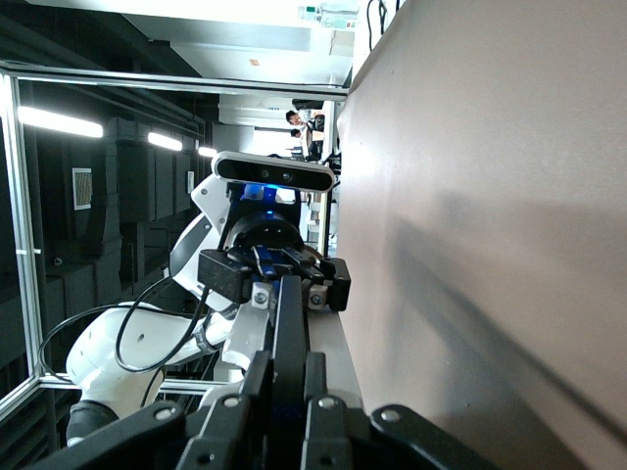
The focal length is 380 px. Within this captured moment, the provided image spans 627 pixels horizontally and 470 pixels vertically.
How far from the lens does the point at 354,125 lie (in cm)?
107.5

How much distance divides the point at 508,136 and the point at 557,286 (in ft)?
0.364

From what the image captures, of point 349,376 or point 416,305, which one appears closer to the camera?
point 349,376

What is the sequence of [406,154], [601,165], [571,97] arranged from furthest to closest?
[406,154] → [571,97] → [601,165]

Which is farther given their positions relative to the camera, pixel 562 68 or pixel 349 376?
pixel 562 68

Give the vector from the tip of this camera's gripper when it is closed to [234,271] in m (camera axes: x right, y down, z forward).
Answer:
(-0.048, -0.034, 0.111)

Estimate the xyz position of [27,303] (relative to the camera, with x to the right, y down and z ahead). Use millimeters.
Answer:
(-1074, 248, 1400)

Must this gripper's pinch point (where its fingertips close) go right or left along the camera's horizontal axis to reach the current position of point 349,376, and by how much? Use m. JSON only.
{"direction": "right", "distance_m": 0.027}

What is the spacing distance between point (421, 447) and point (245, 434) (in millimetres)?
48

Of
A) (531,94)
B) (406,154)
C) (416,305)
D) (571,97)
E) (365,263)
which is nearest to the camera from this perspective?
(571,97)

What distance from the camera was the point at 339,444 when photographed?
0.093 m

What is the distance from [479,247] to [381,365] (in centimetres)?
38.3

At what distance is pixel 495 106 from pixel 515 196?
0.254 ft

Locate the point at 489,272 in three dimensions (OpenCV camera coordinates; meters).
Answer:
(0.128, 0.027, 0.279)

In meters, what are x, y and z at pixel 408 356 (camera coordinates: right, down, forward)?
(0.115, 0.150, 0.472)

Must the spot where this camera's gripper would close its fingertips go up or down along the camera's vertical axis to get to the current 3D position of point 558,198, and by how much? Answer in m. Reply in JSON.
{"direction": "up", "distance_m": 0.080}

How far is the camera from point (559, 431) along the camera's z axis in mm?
195

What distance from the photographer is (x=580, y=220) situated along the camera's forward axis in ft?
0.613

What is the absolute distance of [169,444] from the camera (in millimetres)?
105

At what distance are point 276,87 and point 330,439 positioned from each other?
128.8 centimetres

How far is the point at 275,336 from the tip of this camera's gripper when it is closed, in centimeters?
1.8

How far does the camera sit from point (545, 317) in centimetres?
21.0

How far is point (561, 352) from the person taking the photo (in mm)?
195

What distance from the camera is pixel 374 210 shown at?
0.730 metres

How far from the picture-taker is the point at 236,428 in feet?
0.343

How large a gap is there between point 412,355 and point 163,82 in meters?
1.198

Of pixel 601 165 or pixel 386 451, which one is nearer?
pixel 386 451
